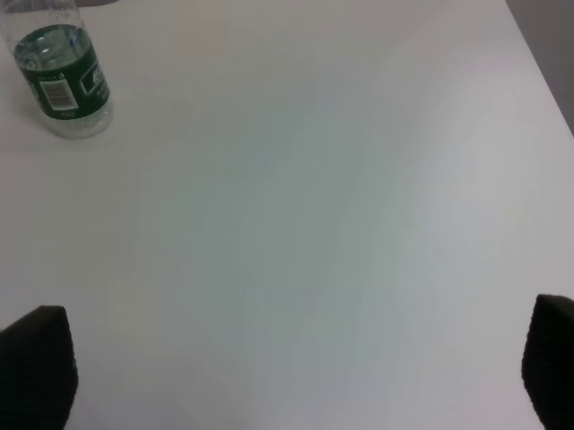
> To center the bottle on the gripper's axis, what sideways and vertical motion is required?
left 172mm; up 48mm
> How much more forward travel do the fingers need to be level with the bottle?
306mm
